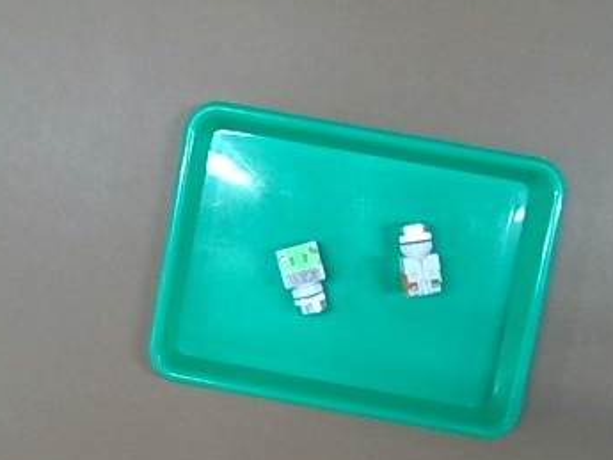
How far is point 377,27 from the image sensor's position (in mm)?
634

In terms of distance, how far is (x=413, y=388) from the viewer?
640 millimetres

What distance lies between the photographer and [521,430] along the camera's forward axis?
64.3 centimetres

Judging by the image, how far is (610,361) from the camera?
644mm

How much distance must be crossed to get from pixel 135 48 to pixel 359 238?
10.56 inches

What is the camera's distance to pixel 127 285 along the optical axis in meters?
0.632

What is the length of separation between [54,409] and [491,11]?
545mm

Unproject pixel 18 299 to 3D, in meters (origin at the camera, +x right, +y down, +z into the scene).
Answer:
(-0.270, 0.065, 0.630)

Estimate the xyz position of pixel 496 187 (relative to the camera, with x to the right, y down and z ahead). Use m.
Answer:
(0.172, -0.038, 0.637)

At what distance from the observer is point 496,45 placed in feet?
2.088

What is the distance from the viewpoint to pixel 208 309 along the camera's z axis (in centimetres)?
63.5

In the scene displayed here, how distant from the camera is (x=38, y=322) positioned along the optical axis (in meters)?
0.630

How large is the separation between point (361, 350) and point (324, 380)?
45mm

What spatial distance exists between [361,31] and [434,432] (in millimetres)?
375

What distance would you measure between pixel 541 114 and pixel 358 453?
35.4 centimetres

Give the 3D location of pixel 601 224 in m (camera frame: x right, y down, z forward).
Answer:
(0.268, -0.004, 0.642)

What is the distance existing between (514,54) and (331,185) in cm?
20.2

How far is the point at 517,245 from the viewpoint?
25.13 inches
